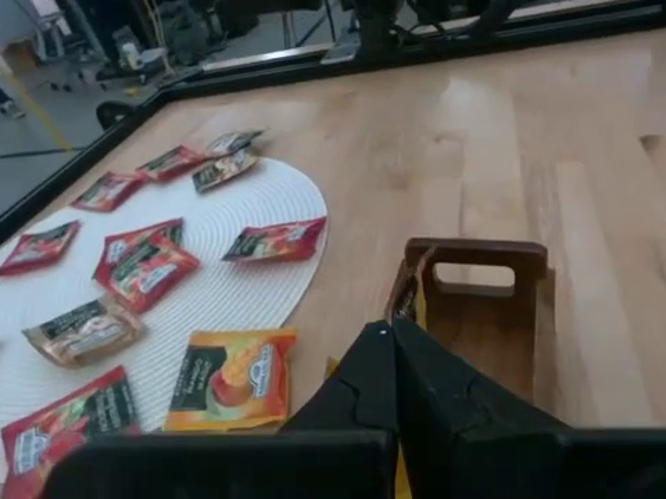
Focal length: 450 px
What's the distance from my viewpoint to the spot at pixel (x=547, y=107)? 44.7 centimeters
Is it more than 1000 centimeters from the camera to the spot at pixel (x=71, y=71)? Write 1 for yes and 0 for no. 0
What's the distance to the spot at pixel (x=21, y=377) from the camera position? 31.7 centimeters
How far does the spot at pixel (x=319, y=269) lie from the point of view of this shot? 33.3 centimeters
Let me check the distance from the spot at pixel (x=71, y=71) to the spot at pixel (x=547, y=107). 584.7 centimeters
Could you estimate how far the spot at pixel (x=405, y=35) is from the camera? 62.5 centimeters
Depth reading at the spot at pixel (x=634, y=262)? 26.9 centimeters
